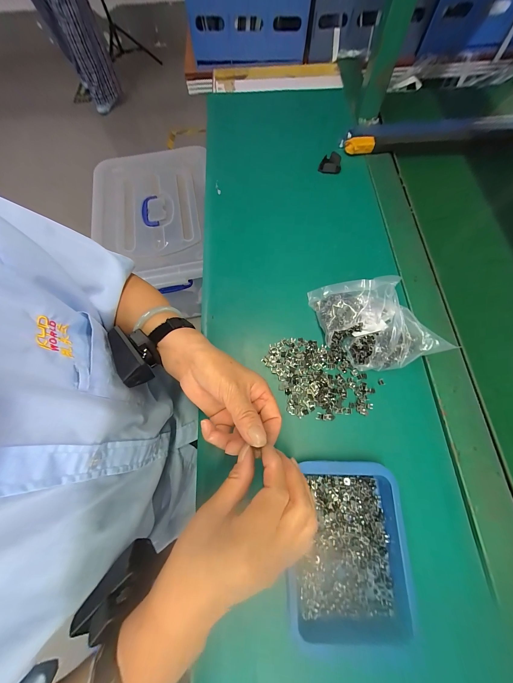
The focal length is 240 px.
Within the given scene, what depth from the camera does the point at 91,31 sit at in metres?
1.38

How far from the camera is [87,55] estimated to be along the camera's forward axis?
145.6 centimetres

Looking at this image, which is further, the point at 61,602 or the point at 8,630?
the point at 61,602

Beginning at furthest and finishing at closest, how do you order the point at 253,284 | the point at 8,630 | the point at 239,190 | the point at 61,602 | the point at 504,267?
the point at 253,284 > the point at 239,190 > the point at 504,267 > the point at 61,602 > the point at 8,630

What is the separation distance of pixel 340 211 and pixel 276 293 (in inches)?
17.73

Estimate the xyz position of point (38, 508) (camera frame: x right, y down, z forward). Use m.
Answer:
(-0.155, 0.118, 0.167)

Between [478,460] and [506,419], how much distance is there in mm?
93

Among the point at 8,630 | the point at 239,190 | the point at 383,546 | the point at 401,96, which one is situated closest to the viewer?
the point at 8,630

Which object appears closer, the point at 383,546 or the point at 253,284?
the point at 383,546

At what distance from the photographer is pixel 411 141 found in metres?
0.44

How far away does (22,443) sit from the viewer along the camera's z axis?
0.16m

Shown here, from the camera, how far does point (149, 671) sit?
15.3 centimetres

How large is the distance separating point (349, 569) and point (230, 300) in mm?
947

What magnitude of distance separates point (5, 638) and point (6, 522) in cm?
6.8

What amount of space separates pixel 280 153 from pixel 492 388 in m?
0.77

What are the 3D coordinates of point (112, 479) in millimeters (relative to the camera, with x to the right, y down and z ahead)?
(-139, 133, 227)

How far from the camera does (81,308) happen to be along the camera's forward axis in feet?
0.80

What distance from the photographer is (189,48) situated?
0.53m

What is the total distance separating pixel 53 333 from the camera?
204 millimetres

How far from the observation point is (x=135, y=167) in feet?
3.20

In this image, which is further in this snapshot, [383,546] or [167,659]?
[383,546]

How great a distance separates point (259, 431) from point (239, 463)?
30 mm

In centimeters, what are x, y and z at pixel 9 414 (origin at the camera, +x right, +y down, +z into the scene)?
(-16.0, 4.7, 15.2)
